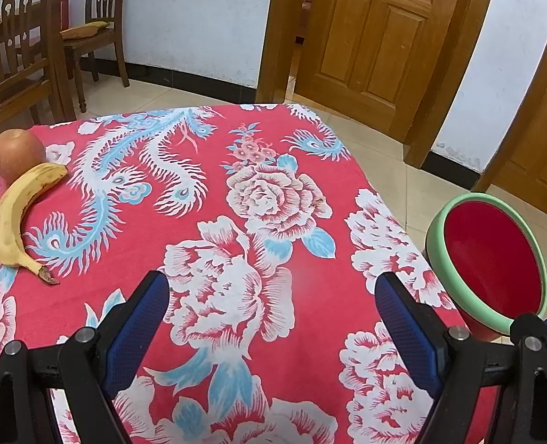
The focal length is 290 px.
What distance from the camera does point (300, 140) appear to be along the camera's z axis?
0.406 metres

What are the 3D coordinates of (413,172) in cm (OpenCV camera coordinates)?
(73.4, -24.9, 137.8)

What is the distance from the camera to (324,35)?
140.6cm

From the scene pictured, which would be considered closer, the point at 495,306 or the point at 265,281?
the point at 265,281

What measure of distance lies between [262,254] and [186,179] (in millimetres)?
128

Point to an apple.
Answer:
[18,154]

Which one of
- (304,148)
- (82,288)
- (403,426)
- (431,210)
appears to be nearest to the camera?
(403,426)

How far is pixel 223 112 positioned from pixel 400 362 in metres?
0.412

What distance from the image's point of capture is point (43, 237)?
0.228 m

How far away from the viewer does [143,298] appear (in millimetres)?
89

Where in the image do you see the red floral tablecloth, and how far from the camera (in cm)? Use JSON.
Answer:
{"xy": [277, 190], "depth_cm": 32.6}

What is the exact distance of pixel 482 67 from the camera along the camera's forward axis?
3.019 ft

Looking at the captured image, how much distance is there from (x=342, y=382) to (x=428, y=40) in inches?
61.59

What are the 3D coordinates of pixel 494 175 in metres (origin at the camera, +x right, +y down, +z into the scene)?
(1.208, -0.226, 1.232)

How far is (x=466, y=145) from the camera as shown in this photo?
1214 millimetres

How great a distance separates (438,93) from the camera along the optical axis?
1102 millimetres

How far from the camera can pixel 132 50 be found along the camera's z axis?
149.3cm

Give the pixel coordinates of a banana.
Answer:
(16, 218)

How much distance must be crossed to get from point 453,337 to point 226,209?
253 millimetres

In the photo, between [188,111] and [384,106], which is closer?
[188,111]
